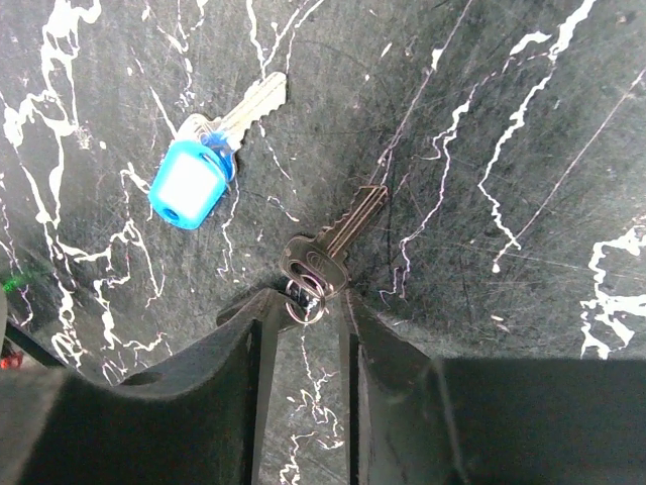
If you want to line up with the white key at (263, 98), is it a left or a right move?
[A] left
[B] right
A
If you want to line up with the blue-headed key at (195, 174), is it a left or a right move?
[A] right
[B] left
B
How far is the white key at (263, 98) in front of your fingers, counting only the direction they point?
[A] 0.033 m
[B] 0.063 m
A
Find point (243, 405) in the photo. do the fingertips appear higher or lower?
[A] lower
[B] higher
B
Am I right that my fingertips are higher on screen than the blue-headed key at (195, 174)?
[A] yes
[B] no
B
